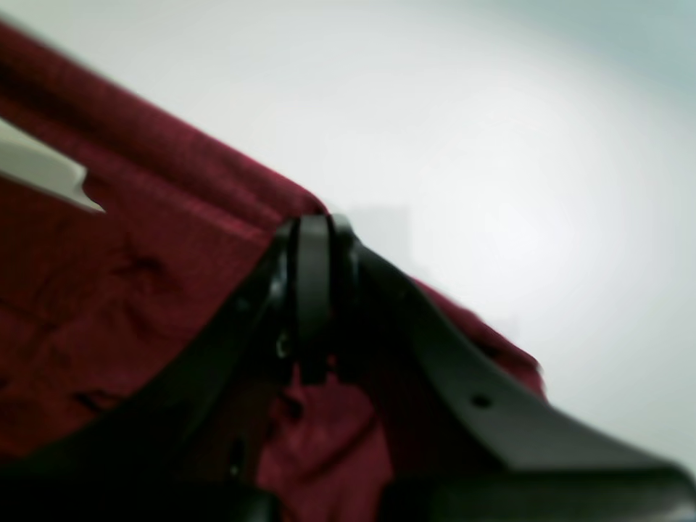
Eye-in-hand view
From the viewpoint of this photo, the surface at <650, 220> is 12 inches away.
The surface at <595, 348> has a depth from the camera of 11 inches.
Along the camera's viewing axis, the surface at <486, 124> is 11 inches out.
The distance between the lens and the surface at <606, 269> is 11 inches.
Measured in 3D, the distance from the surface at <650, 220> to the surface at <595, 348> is 4 inches.
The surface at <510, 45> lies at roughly 12 inches from the camera.
